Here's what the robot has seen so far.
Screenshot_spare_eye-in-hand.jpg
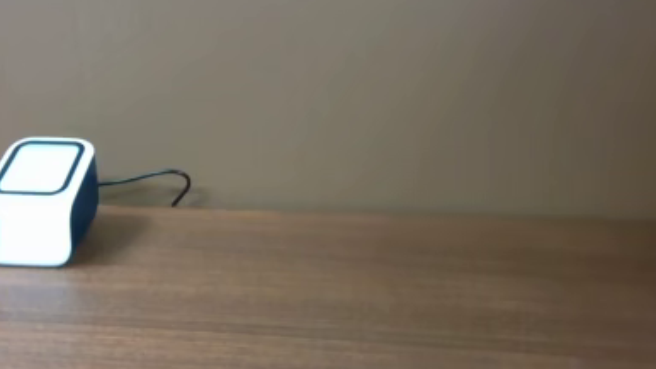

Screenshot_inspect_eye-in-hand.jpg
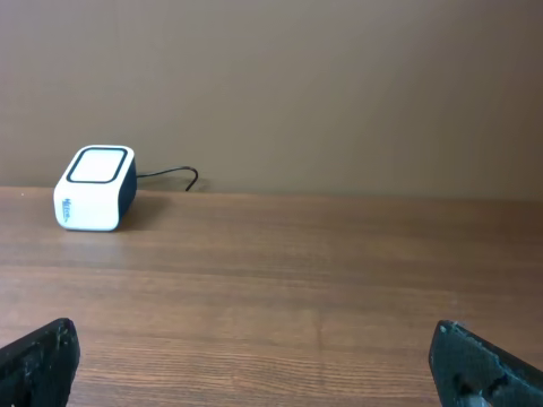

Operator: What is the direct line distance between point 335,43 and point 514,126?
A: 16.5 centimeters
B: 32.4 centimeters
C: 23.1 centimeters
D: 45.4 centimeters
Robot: B
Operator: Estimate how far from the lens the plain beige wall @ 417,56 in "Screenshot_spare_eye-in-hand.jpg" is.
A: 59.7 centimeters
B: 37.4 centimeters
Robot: A
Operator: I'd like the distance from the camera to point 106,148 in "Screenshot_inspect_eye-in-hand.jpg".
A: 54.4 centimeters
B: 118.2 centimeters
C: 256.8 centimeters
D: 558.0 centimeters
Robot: A
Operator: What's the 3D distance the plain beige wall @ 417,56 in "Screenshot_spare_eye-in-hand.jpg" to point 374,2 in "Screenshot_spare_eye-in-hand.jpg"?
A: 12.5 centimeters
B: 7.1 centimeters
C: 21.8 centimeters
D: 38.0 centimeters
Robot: B
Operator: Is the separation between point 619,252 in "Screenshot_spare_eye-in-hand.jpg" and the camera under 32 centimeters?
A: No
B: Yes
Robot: A
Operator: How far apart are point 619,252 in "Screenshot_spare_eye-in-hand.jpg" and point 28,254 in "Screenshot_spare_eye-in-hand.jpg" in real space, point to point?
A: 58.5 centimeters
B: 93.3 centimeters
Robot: A
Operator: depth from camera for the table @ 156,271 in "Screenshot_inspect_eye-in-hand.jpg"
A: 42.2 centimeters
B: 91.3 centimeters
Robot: A
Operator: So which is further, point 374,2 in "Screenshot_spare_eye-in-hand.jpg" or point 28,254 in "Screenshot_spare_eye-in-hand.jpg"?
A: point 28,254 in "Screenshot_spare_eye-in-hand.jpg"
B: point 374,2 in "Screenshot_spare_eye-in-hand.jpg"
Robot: B
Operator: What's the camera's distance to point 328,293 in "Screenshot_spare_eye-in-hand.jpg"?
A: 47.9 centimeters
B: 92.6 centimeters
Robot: A
